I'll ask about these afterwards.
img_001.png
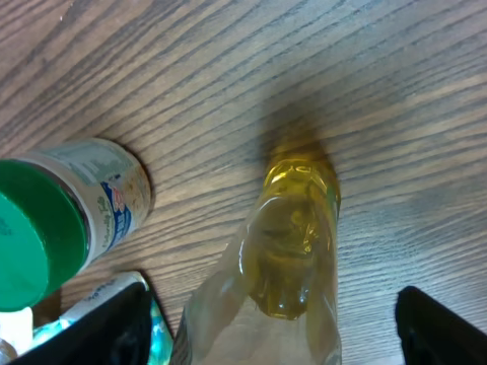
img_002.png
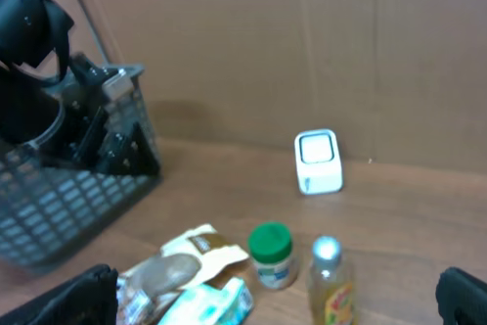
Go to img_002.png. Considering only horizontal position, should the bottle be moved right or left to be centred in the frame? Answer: left
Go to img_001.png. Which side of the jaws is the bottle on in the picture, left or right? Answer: left
